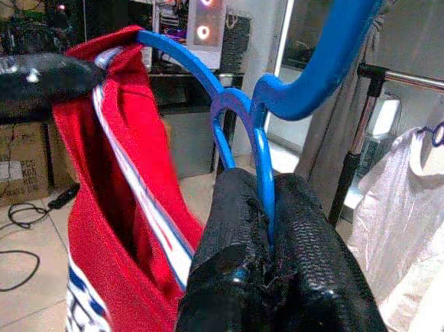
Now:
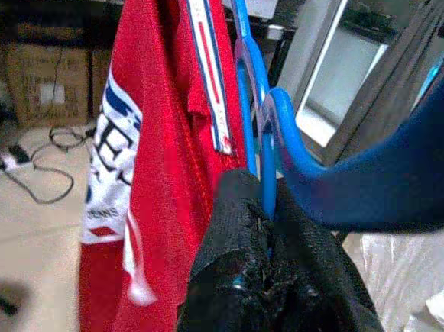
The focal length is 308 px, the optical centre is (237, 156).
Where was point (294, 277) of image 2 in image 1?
on the gripper
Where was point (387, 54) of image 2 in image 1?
hidden
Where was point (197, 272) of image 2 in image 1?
on the gripper
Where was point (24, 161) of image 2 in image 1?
out of view
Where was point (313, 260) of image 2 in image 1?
on the gripper
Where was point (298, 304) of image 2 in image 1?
on the gripper
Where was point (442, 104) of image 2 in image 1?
on the gripper
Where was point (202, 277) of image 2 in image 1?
on the gripper
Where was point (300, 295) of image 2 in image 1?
on the gripper
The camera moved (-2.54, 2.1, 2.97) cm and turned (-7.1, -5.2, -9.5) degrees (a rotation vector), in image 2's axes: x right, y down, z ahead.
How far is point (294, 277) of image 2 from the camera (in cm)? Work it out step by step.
Same point in image 1: it moves with the camera, so can't triangulate
Depth by eye ≈ 6.2 cm
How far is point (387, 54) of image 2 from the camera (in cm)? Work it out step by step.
Same point in image 1: hidden, so can't triangulate
Depth by eye ≈ 123.9 cm
